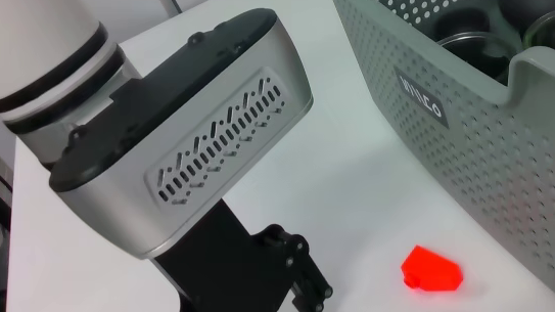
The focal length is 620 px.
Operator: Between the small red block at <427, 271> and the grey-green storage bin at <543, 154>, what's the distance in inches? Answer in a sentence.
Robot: The real-world distance between the small red block at <427, 271> and the grey-green storage bin at <543, 154> is approximately 5.6 inches.
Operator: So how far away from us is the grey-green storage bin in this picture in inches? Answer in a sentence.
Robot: The range from the camera to the grey-green storage bin is 10.5 inches.
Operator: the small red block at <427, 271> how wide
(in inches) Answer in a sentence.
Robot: The estimated width of the small red block at <427, 271> is 0.9 inches.
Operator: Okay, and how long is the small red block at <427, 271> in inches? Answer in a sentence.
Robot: The maximum extent of the small red block at <427, 271> is roughly 1.3 inches.
